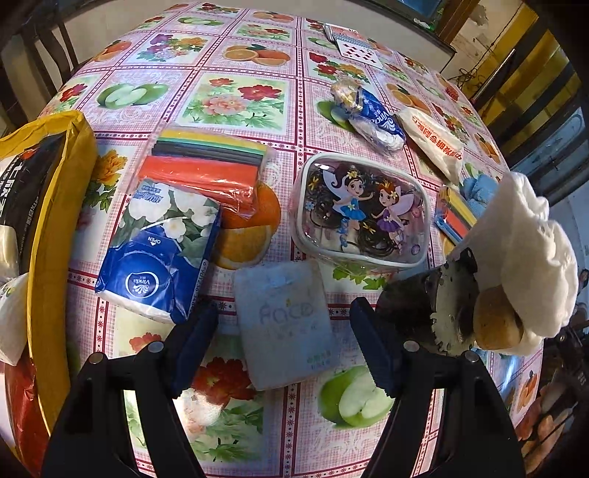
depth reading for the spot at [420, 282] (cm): 11
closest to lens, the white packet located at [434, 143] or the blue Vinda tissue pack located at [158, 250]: blue Vinda tissue pack
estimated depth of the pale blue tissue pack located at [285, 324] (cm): 11
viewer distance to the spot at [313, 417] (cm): 11
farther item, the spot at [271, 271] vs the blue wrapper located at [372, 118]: blue wrapper located at [372, 118]
